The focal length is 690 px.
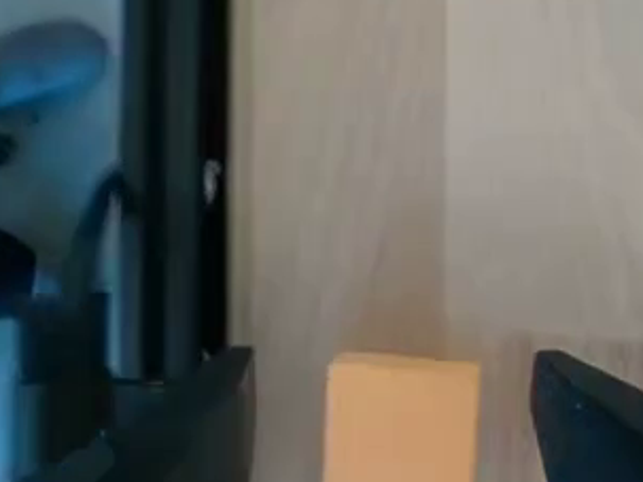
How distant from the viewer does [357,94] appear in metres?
0.16

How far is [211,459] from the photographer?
77 millimetres

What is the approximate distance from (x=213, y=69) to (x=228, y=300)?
0.186 feet

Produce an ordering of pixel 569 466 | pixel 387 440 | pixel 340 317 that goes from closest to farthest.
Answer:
1. pixel 569 466
2. pixel 387 440
3. pixel 340 317

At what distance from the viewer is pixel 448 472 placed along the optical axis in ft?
0.44

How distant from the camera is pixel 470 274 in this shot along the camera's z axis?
0.15 meters

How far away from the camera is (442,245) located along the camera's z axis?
0.512 ft

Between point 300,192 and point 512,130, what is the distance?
0.05 m

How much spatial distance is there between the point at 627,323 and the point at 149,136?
117 mm

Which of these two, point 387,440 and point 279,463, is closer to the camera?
point 387,440

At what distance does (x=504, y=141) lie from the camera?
15.3 cm

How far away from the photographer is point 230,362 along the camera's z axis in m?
0.10

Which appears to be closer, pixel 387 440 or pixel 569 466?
pixel 569 466

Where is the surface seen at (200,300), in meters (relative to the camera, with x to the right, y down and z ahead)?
(-0.029, 0.014, 0.162)

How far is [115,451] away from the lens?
0.229 feet

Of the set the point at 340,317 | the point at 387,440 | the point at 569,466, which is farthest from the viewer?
the point at 340,317

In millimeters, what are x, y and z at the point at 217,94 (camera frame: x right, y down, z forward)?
(-25, -36, 170)

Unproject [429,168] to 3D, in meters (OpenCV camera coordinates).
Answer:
(0.025, -0.016, 0.158)

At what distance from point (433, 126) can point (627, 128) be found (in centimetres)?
4.1

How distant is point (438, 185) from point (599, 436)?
0.08m

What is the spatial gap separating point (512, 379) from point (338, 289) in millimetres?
45

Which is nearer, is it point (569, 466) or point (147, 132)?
point (569, 466)

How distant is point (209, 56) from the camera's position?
0.17 meters
